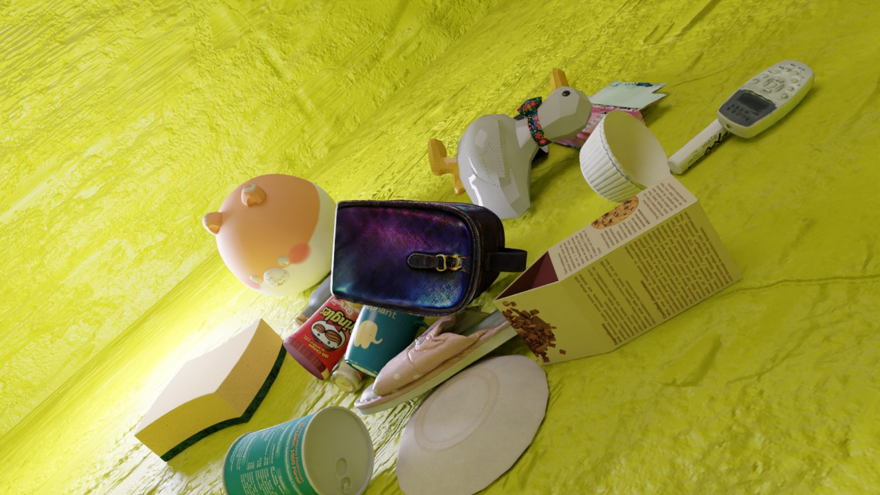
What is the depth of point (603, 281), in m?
0.577
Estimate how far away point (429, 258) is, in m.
0.716
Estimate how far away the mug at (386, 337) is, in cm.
83.9
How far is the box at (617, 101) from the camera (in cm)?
104.4
